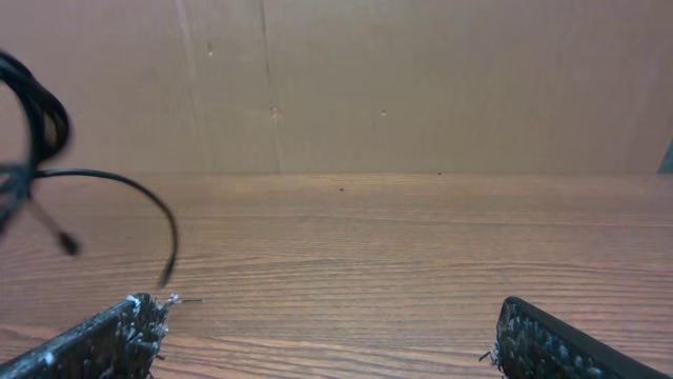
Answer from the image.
How far back from the lens is the brown cardboard wall at pixel (422,85)? Answer in centimeters. Number only.
56.7

Is the spot at pixel (369,83) less than 40 centimetres out from the lens? True or false?
false

The spot at pixel (218,245) — depth? Answer in centimeters. Number only.
44.7

Which is the far one, the spot at pixel (572,16) or the spot at pixel (227,166)?
spot at pixel (227,166)

The spot at pixel (185,151) is how far from the camera? Answer in centimeters. Number only.
66.0

Please determine how far apart the spot at pixel (369,83) and the brown cardboard wall at pixel (422,85) are. Answer in centimeters. Number only.
8.7

If I'm looking through this camera, how far away is the spot at pixel (511,201)? Answer in centimeters. Number only.
51.7

What is the distance between the camera and the spot at pixel (130,133)? Answer in centimeters. Number only.
65.6

